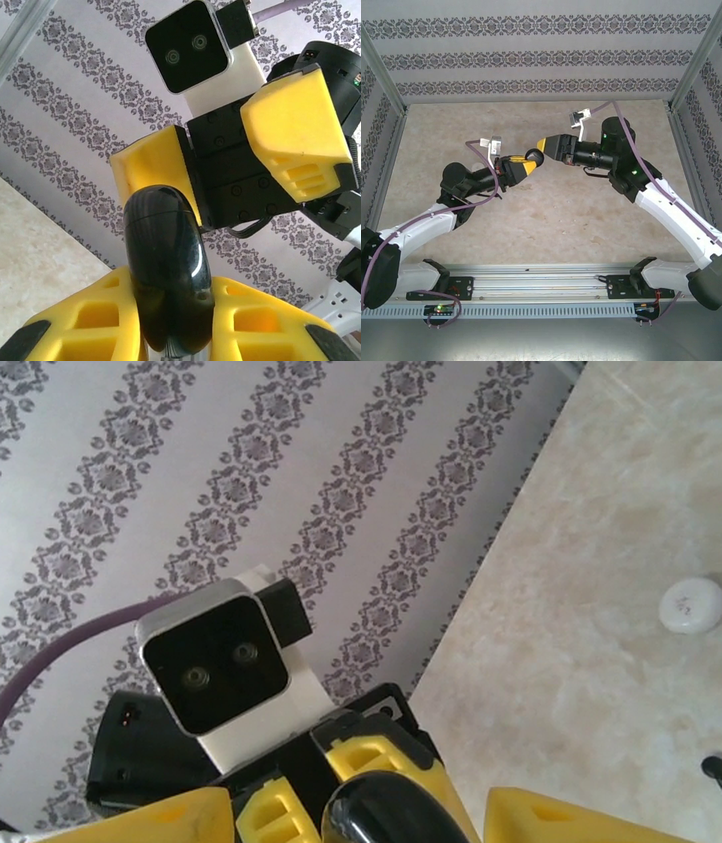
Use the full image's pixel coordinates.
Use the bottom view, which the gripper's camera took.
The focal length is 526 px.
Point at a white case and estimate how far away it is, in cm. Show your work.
Location: (692, 606)
Opposite edges: (692, 577), (692, 632)
Apparent span = 632 - 577 = 55 px
Real span ≈ 4.6 cm
Distance = focal length × real span / apparent span = 526 × 4.6 / 55 = 44.0 cm
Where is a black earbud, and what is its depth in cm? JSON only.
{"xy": [718, 776], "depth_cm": 36.0}
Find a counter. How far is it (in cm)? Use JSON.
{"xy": [569, 691], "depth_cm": 51.2}
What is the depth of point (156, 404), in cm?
62.3
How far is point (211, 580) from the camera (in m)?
0.690
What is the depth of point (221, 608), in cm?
17.0
